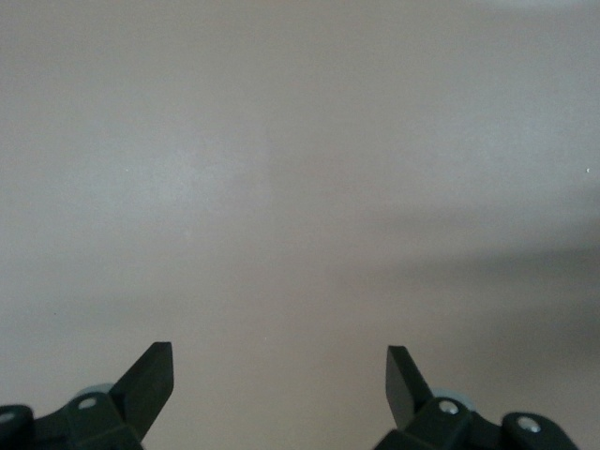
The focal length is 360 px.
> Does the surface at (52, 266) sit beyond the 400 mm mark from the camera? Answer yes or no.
Yes
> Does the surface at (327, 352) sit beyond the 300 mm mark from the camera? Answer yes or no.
Yes
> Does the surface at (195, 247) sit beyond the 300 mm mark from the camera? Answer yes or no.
Yes
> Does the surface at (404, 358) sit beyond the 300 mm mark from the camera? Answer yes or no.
No
